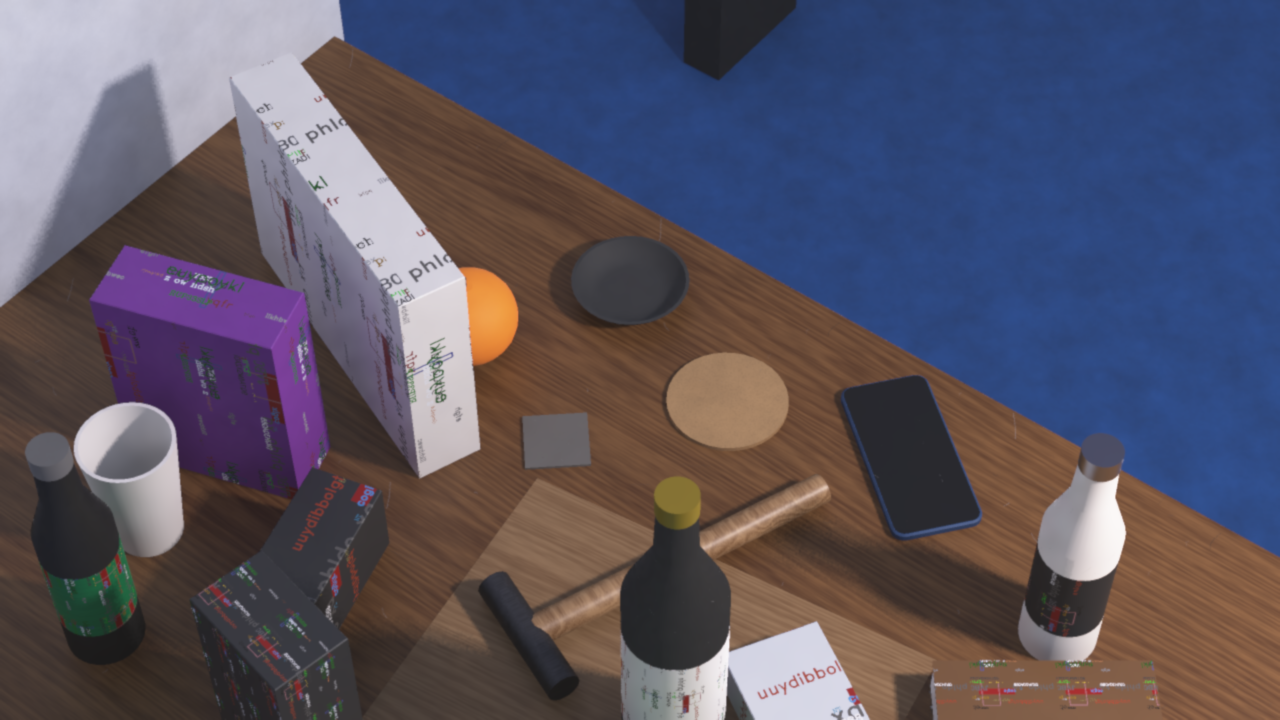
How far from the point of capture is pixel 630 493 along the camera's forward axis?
1.876 meters

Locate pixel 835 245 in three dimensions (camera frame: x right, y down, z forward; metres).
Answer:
(0.253, -0.148, 3.013)

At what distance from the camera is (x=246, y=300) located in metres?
1.753

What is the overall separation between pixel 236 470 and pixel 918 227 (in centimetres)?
137.8

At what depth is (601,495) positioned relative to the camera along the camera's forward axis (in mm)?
1875

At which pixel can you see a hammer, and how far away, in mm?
(605, 592), 1785 mm

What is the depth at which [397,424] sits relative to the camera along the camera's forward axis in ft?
6.148

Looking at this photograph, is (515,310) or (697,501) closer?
(697,501)

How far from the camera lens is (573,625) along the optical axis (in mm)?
1777

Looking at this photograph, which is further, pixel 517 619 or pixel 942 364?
pixel 942 364

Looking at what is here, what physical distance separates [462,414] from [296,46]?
497 millimetres

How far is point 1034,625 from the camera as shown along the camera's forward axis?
175.2 centimetres

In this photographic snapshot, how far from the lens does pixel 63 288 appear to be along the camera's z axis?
6.617 ft

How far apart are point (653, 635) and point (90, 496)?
16.63 inches

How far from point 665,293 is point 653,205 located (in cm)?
106.3

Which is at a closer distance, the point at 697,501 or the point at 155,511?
the point at 697,501

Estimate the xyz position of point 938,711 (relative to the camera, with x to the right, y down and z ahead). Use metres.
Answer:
(0.219, 0.258, 1.709)

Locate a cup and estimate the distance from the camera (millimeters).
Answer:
[131,454], 1826 millimeters

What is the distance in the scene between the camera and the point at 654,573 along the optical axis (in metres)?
1.549
